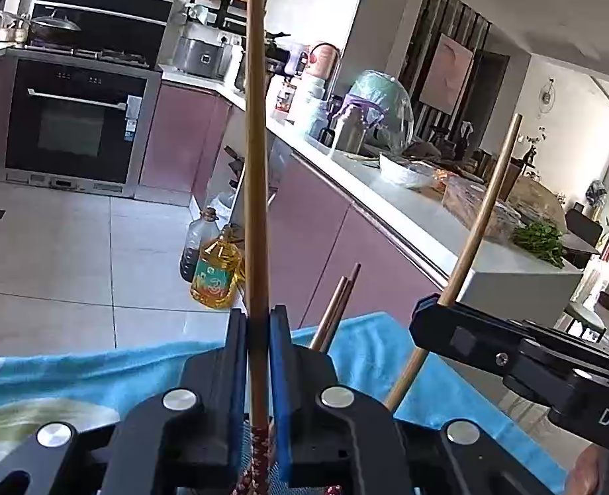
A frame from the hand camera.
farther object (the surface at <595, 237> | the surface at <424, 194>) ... surface at <595, 237>
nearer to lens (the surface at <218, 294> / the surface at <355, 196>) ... surface at <355, 196>
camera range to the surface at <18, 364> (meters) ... 0.28
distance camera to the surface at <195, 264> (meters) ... 1.76
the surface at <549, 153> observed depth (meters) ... 4.24
